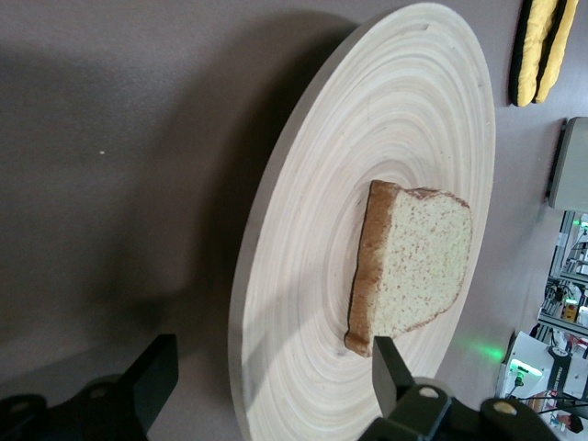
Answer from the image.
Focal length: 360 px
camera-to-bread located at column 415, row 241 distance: 0.26 metres
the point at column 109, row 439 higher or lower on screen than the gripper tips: lower
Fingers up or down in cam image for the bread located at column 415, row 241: up
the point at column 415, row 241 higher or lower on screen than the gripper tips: higher
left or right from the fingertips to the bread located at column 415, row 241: right
